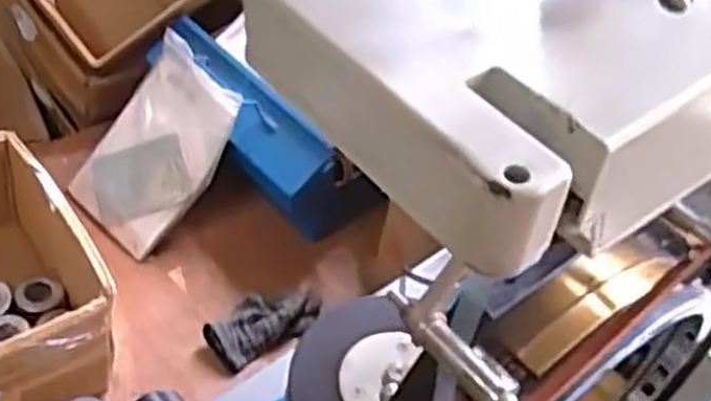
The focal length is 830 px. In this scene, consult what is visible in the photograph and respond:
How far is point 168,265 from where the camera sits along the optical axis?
3.676 ft

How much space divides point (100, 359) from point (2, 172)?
0.957 ft

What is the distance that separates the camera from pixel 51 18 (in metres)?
1.17

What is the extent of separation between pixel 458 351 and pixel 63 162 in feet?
3.42

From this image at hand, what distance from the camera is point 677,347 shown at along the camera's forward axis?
60.3cm

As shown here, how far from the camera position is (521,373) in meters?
0.45

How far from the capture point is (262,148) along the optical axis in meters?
1.11

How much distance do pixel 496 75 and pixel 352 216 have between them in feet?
3.24

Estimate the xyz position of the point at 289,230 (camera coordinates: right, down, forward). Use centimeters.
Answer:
(-10.0, 4.3, 119.0)

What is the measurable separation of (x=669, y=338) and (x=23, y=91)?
4.241 feet

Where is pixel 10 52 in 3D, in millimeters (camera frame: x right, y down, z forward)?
(-655, -280, 1482)

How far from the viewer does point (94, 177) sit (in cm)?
117.2

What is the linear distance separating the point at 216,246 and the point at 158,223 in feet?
0.29

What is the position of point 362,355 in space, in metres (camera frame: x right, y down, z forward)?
(0.002, 0.099, 0.548)

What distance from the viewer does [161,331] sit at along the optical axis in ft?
3.49

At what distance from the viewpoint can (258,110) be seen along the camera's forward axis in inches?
43.45

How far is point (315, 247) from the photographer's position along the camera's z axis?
1194mm

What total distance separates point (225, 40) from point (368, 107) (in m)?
1.09
